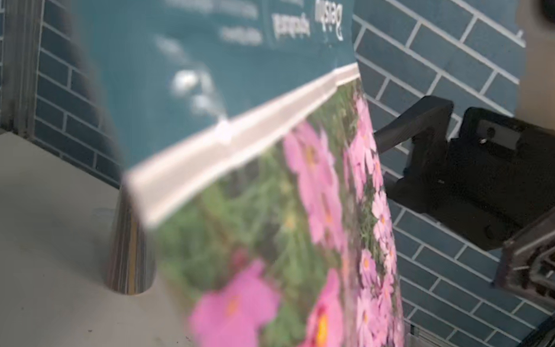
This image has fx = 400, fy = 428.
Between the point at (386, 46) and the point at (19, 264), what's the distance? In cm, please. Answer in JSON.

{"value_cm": 55.0}

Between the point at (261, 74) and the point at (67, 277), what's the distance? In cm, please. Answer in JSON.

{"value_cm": 59.9}

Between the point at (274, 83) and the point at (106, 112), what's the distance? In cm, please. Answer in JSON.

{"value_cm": 2.8}

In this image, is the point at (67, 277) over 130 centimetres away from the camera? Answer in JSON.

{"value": false}

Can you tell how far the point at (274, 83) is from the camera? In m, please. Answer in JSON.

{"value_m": 0.066}

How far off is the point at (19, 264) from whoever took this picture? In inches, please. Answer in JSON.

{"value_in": 22.6}

